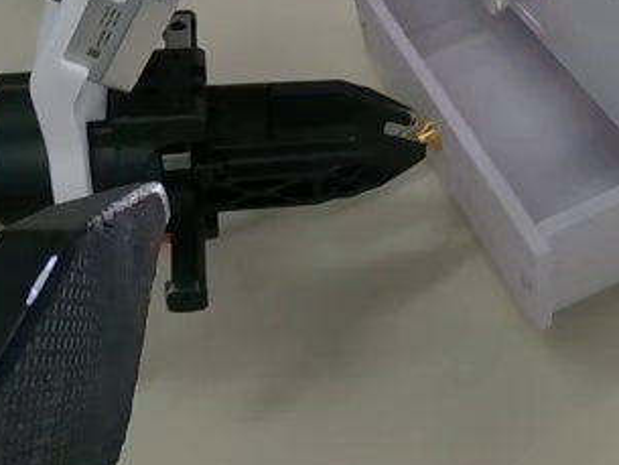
Would the point at [313, 435] be more than 0.1 m from the camera in this shot?
[a] No
[b] Yes
[b] Yes

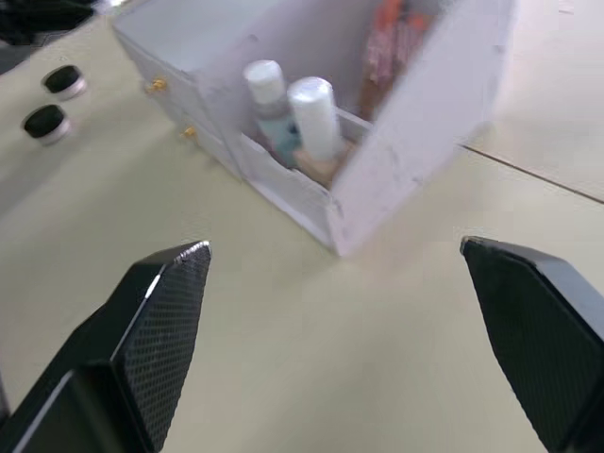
Would the point at [269, 81] be more than 0.46 m from the camera in this shot?
[a] Yes
[b] No
[b] No

